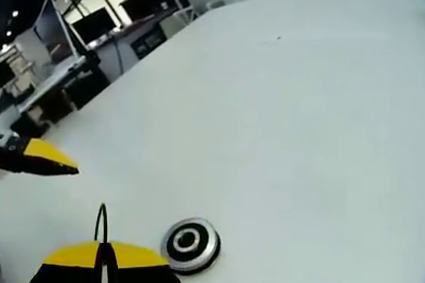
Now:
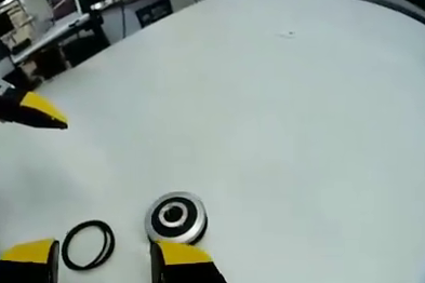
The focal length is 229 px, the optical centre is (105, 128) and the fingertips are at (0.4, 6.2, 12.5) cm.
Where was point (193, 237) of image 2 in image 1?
[206, 259]
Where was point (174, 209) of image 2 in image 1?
[187, 235]
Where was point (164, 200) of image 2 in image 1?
[177, 227]
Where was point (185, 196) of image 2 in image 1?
[196, 221]
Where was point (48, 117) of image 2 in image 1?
[55, 164]
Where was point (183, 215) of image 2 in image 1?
[195, 240]
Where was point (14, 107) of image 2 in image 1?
[19, 157]
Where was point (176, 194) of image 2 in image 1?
[188, 221]
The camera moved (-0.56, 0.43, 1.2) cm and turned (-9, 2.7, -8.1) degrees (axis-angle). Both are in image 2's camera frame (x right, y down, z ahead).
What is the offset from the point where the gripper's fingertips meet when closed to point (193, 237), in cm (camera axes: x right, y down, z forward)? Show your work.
Same point in image 1: (206, 259)
Lens distortion: too large to triangulate
Depth ≈ 12.5 cm
Right of the camera ≈ 5.5 cm
Down from the camera ≈ 6.9 cm
Offset = (right, down, depth) - fingertips = (5.5, 6.9, 12.5) - (0.4, 6.2, 12.5) = (5.1, 0.7, 0.0) cm
Would the fingertips close on that exact spot? no
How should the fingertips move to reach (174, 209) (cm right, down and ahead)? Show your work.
Same point in image 1: (187, 235)
Lens distortion: too large to triangulate
Depth ≈ 14.2 cm
Right of the camera ≈ 4.6 cm
Down from the camera ≈ 5.4 cm
Offset = (right, down, depth) - fingertips = (4.6, 5.4, 14.2) - (0.4, 6.2, 12.5) = (4.2, -0.8, 1.7) cm
Would the fingertips close on that exact spot? no
